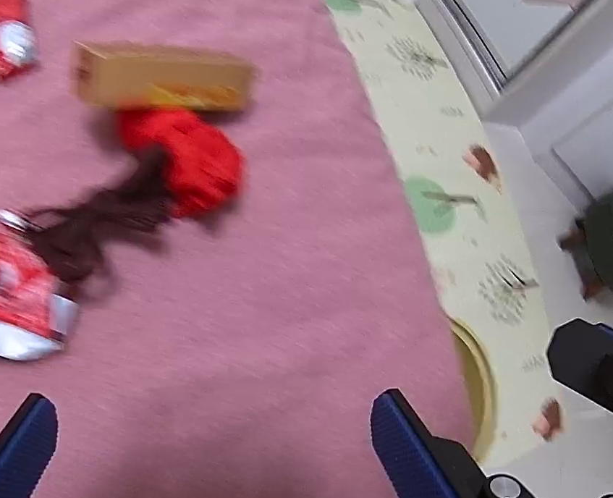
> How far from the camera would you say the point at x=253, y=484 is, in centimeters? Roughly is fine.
24 cm
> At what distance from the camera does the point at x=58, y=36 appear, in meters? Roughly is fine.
0.30 m
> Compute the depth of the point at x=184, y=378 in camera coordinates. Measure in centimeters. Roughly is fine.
25 cm
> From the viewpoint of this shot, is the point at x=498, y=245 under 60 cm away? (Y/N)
N
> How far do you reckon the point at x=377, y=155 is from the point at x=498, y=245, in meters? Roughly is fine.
0.91 m
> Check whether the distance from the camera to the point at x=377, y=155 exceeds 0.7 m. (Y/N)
N
